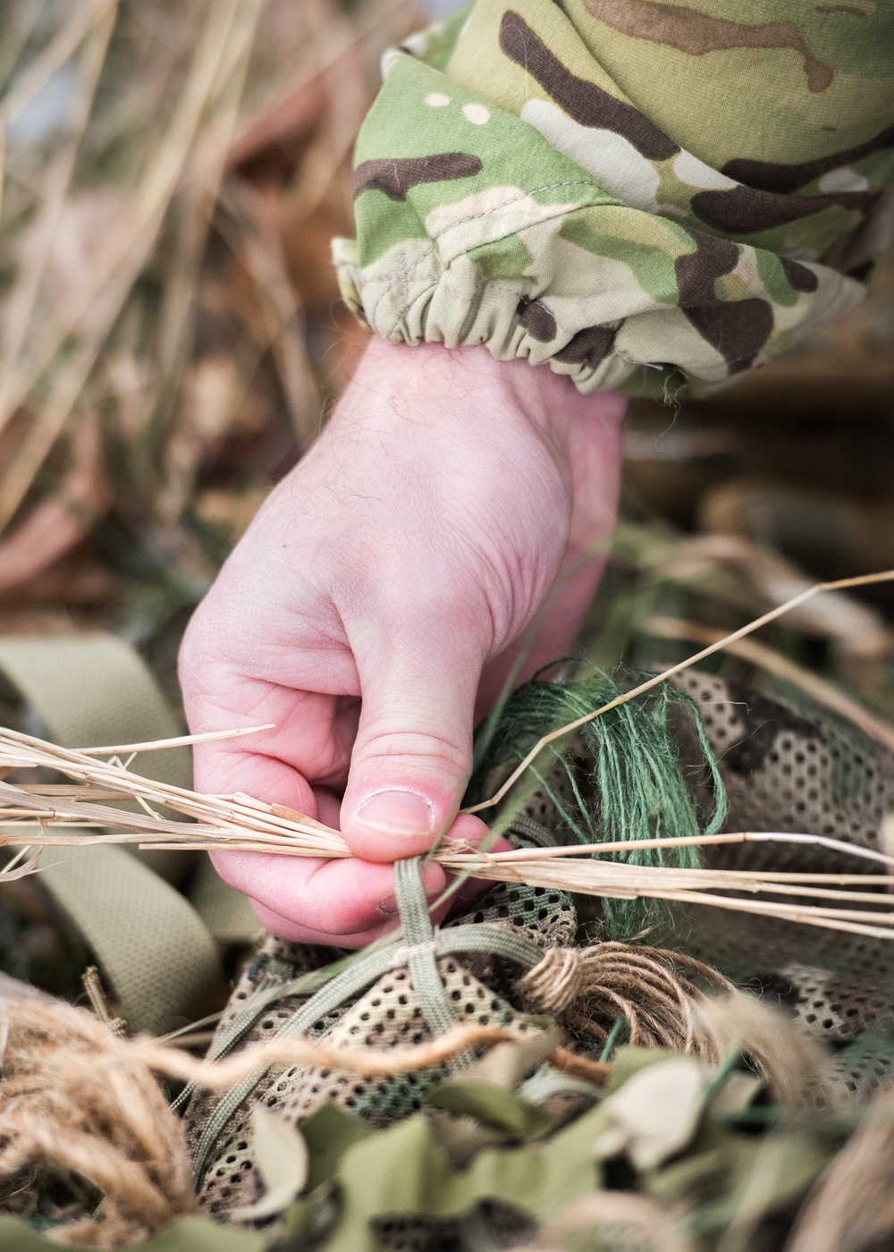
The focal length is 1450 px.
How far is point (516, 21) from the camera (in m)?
0.337
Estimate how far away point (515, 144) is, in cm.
32.1
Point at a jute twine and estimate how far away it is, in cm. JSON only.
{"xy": [626, 995], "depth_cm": 28.1}
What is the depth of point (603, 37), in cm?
32.8
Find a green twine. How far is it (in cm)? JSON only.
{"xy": [613, 775], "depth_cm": 29.7}
